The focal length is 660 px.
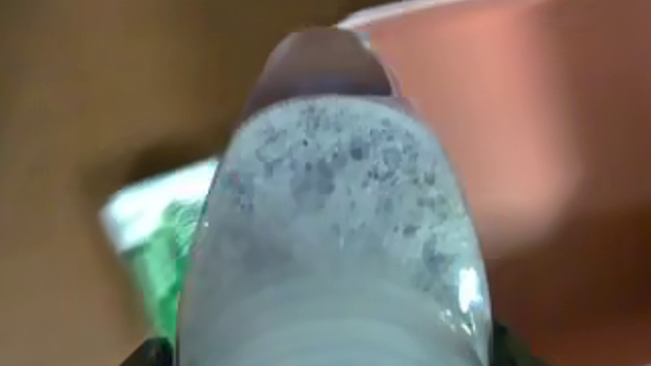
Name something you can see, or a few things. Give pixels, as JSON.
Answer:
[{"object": "clear bottle", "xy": [328, 239]}]

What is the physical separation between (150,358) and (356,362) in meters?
0.028

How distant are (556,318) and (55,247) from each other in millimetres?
283

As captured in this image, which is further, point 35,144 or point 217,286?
point 35,144

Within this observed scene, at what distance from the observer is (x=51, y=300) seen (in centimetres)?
35.1

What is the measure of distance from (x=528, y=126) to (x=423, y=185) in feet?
1.025

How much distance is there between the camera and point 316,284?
0.276ft

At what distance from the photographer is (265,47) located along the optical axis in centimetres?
36.4

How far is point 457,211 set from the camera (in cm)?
9.5

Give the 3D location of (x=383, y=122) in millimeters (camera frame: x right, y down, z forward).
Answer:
(8, -9, 93)

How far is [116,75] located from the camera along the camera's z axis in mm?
353

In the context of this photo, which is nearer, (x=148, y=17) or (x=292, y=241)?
(x=292, y=241)

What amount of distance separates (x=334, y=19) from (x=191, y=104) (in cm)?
9.3

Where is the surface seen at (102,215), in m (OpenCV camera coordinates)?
(-0.119, 0.017, 0.353)

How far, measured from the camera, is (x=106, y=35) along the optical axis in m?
0.351

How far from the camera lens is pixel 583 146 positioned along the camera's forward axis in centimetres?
38.8

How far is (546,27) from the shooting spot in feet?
1.262

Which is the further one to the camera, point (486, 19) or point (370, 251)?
point (486, 19)
